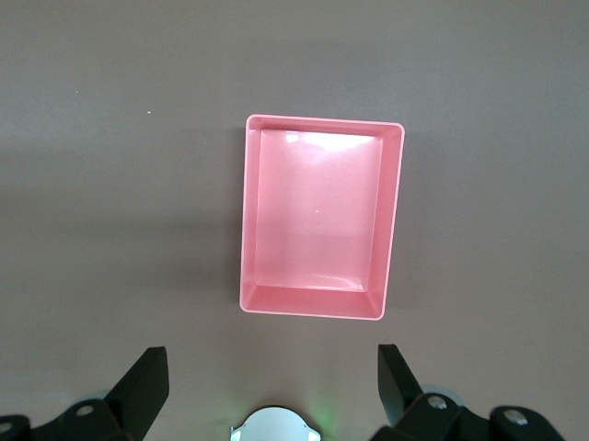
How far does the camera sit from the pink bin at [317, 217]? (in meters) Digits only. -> 0.664
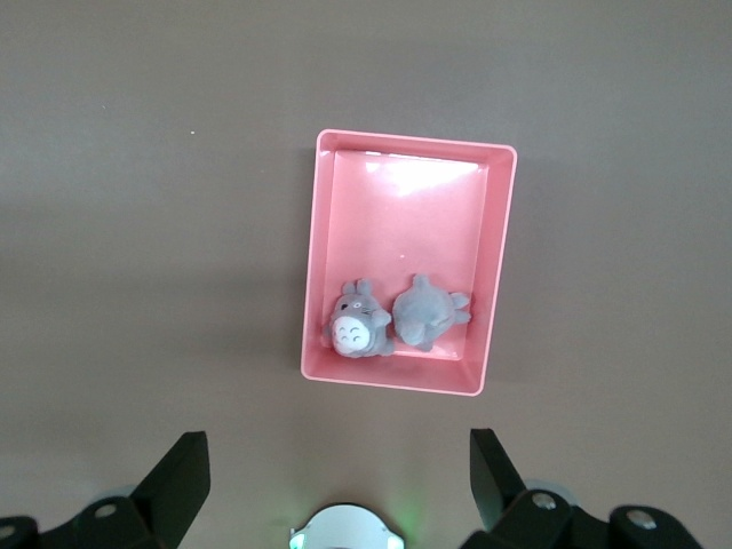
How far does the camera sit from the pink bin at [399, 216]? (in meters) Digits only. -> 0.642
